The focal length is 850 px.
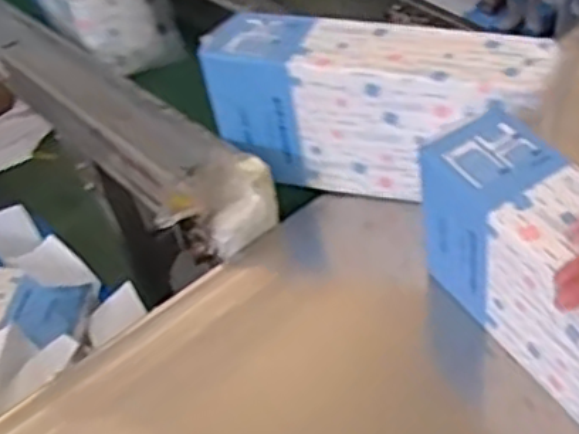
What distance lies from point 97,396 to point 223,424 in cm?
11.1

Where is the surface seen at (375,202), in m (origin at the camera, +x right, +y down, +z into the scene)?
(0.089, -0.015, 0.863)

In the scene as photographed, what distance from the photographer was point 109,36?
1.090 meters

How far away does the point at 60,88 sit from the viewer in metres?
1.123

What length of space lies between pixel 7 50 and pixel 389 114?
0.684 meters

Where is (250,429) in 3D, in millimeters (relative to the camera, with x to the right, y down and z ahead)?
(-32, 185, 762)

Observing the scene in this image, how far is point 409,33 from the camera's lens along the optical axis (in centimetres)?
79.8

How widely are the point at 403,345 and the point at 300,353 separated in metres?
0.098

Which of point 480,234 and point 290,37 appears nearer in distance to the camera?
point 480,234

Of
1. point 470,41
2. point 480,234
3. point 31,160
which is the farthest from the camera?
point 31,160

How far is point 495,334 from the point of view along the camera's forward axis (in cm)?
72.4

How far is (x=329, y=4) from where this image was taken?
2399 millimetres

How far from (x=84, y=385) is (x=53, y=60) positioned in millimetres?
525

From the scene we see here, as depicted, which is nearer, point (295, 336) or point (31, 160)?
point (295, 336)

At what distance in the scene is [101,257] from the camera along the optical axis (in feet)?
7.062

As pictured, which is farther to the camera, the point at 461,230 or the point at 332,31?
the point at 332,31

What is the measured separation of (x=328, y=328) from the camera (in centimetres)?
80.4

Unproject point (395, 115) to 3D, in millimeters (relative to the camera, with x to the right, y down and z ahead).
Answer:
(99, -94, 780)

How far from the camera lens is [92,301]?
1.209m

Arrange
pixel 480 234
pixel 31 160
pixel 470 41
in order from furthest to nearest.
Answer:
pixel 31 160, pixel 470 41, pixel 480 234

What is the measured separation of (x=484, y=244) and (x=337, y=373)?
20.5cm

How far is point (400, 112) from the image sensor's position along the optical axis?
30.55 inches

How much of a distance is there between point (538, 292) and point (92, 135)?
2.078 ft
